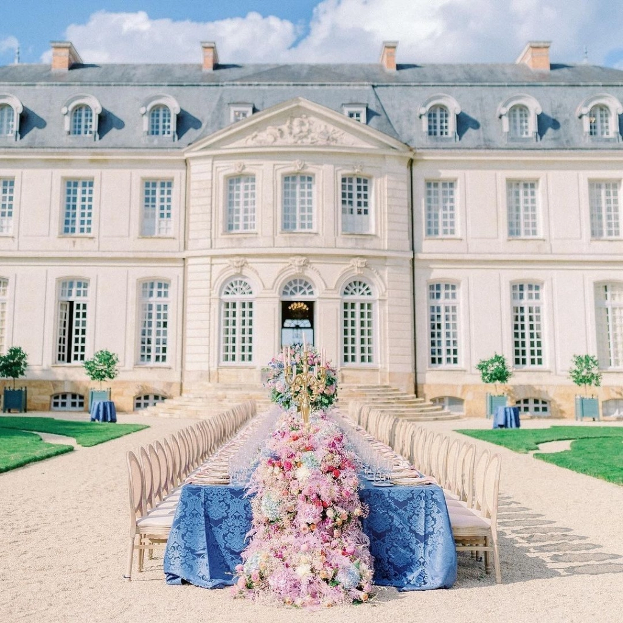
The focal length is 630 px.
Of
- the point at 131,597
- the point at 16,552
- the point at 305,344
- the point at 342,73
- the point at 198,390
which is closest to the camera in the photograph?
the point at 131,597

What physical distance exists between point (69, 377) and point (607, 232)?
17.0 meters

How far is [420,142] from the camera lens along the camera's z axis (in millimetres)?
19797

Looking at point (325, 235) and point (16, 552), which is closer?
point (16, 552)

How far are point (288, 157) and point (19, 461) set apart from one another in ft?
39.1

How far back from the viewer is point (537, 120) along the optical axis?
19.9m

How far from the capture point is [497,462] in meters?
4.50

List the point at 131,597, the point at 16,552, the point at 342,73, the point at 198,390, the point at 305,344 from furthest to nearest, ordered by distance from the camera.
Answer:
the point at 342,73
the point at 198,390
the point at 305,344
the point at 16,552
the point at 131,597

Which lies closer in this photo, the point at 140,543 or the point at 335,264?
the point at 140,543

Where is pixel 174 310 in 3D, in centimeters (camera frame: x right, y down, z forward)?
(-414, -3, 1908)

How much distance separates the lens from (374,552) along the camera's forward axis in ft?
14.1

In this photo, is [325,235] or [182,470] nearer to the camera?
[182,470]

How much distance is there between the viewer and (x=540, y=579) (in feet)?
14.4

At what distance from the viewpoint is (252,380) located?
17719 mm

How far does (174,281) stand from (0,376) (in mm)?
5718

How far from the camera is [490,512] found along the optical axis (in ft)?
14.7

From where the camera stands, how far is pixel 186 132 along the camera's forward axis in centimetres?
1986

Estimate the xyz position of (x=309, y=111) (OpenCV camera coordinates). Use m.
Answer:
(-0.04, -5.85, 18.38)

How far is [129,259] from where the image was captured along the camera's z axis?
19.2 metres

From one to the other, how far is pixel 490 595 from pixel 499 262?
16.2 meters

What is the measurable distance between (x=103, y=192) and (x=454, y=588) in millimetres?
17761

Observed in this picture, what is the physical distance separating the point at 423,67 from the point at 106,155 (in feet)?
37.1

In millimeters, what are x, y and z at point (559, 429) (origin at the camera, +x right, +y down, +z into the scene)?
(5664, 2703, 14383)
